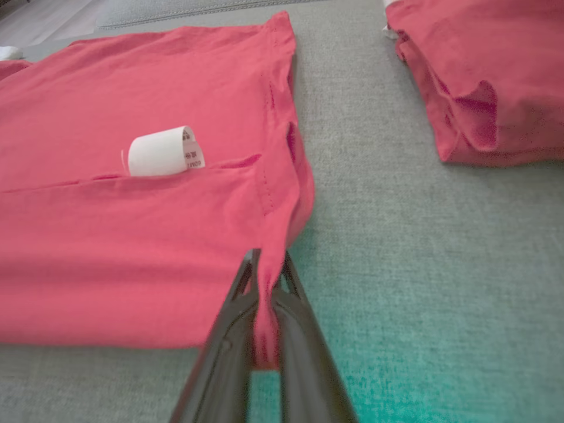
Estimate the distance between the camera and the garment at column 62, row 147.
156 mm
Estimate the camera's range to the surface at column 486, row 256.
111 mm
Is the surface at column 456, row 239 or the surface at column 9, row 158 the nearer one?
The surface at column 456, row 239
